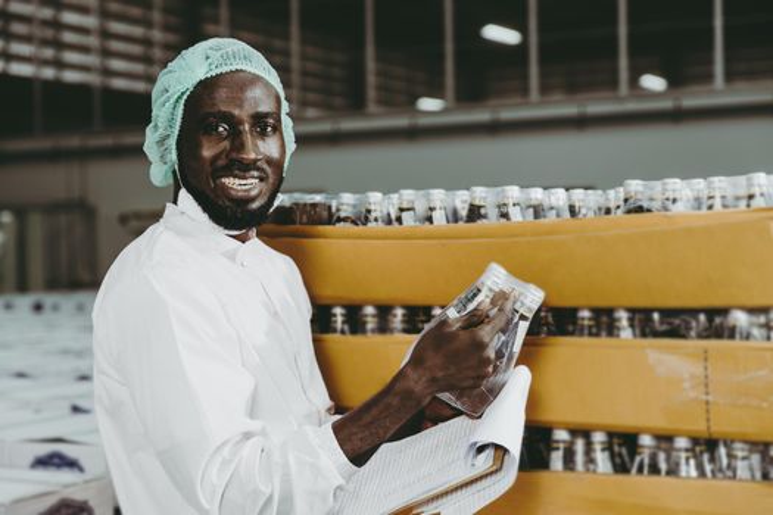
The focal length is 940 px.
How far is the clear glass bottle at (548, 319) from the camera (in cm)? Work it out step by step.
Endpoints: (546, 306), (549, 336)
True size ≈ 6.5 cm
Size in the image = √((549 − 546)² + (336 − 306)²) = 30 px
Distance = focal length × true size / size in the image = 940 × 6.5 / 30 = 203.7 cm
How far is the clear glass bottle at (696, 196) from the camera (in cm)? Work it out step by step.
Endpoints: (694, 178), (701, 210)
True size ≈ 7.1 cm
Size in the image = √((701 − 694)² + (210 − 178)²) = 33 px
Distance = focal length × true size / size in the image = 940 × 7.1 / 33 = 202.2 cm
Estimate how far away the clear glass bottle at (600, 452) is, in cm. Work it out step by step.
Endpoints: (601, 431), (601, 473)
True size ≈ 9.2 cm
Size in the image = 473 − 431 = 42 px
Distance = focal length × true size / size in the image = 940 × 9.2 / 42 = 205.9 cm
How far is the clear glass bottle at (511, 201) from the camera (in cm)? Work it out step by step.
Endpoints: (510, 185), (510, 221)
True size ≈ 8.3 cm
Size in the image = 221 − 185 = 36 px
Distance = focal length × true size / size in the image = 940 × 8.3 / 36 = 216.7 cm
